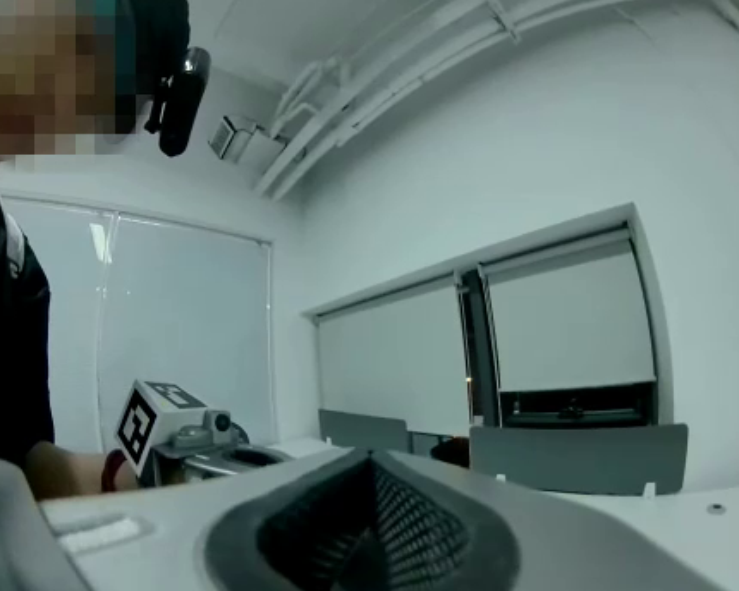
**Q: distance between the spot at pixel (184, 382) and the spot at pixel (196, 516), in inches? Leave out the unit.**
73.7

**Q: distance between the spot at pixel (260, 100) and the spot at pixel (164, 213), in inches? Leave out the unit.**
59.6

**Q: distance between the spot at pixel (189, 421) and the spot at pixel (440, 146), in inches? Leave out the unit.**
64.9

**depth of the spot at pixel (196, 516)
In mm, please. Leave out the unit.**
48

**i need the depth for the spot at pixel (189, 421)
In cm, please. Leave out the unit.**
19.0

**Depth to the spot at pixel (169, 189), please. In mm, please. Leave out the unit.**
1617

